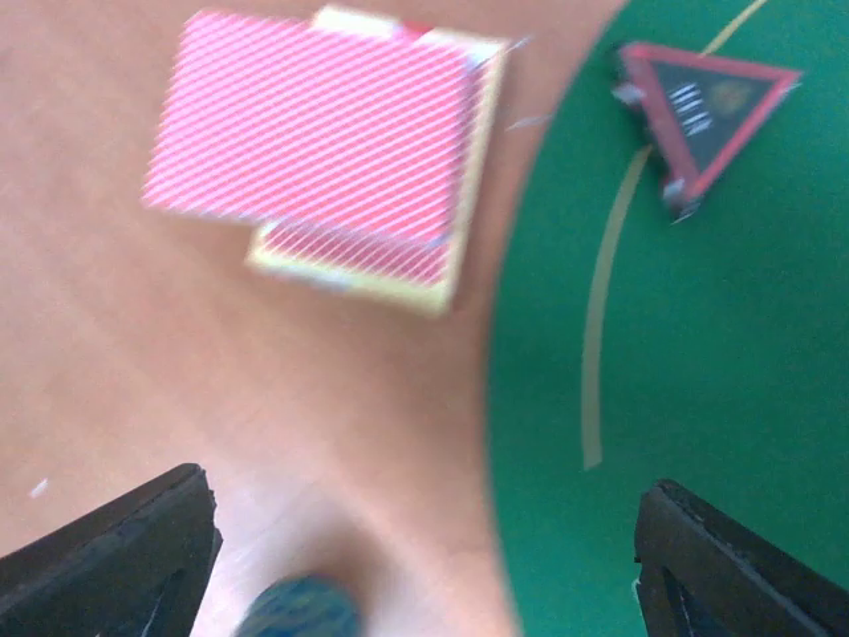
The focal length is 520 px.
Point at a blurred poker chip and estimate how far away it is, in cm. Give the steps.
Location: (299, 613)
Endpoints: (251, 605), (358, 605)
Size in pixels = 358 - 251 = 107 px
Actual size ~ 3.3 cm
Depth = focal length * actual size / size in pixels = 520 * 3.3 / 107 = 16.0 cm
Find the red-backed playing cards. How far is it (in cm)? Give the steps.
Location: (319, 153)
Endpoints: (165, 108), (478, 179)
Size in pixels = sqrt((478 - 165)**2 + (179 - 108)**2) = 321 px
Actual size ~ 9.8 cm
Depth = focal length * actual size / size in pixels = 520 * 9.8 / 321 = 15.9 cm
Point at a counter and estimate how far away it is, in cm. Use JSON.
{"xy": [133, 372], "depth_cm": 17.7}
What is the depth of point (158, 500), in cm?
7.4
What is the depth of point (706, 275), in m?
0.183
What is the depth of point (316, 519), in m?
0.171
